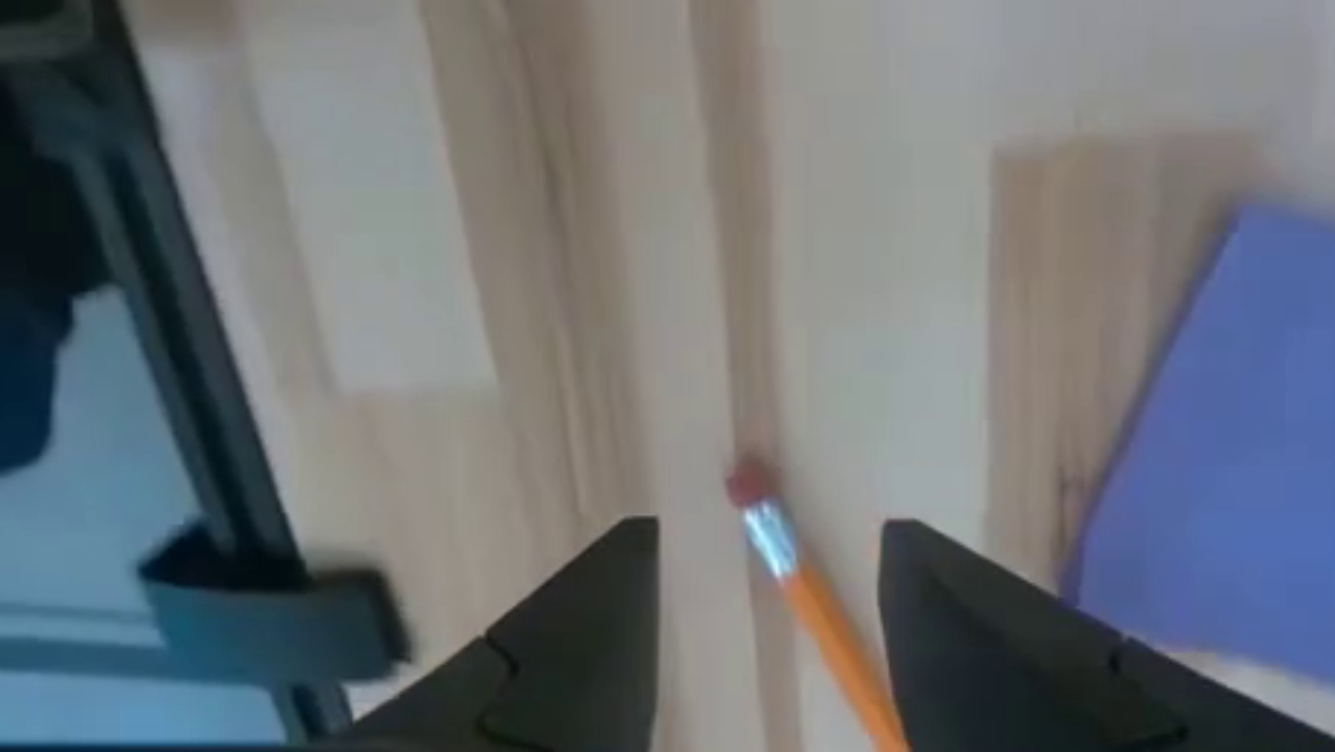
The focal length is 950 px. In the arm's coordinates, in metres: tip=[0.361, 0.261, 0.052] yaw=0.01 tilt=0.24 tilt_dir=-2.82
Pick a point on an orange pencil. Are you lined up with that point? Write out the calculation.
Orange pencil: at (747, 485)
Where the gripper would land: (825, 356)
Gap right in the image ≈ -0.012 m
Gap up in the image ≈ -0.025 m
Image right, in the arm's axes = (cos(yaw), sin(yaw)) = (cos(0.01), sin(0.01)) = (1.000, 0.010)
Image up, in the arm's axes = (-sin(yaw), cos(yaw)) = (-0.010, 1.000)
Move = gap right * image right + gap up * image up = -0.012 * (1.000, 0.010) + (-0.025) * (-0.010, 1.000) = (-0.012, -0.025) m
Goal = tip + move = (0.361, 0.261) + (-0.012, -0.025) = (0.349, 0.236) m
Length of the move = sqrt((-0.012)^2 + (-0.025)^2) = 0.028 m
Lined up (within 0.02 m)? 0.028 >= 0.02, so no
